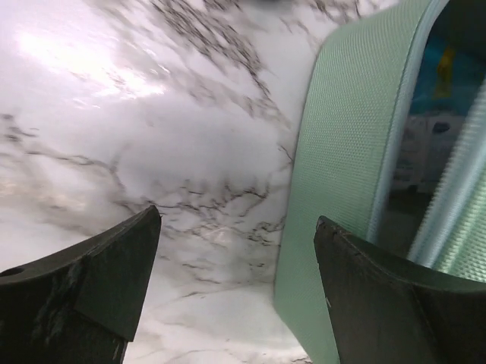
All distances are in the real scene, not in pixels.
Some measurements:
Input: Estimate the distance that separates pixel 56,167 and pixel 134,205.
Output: about 4.5 cm
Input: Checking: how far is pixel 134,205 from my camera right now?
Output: about 17.3 cm
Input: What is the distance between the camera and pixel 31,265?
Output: about 8.7 cm
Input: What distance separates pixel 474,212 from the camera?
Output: about 9.7 cm
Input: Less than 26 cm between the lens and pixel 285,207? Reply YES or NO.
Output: YES
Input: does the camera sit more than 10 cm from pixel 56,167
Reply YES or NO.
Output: YES
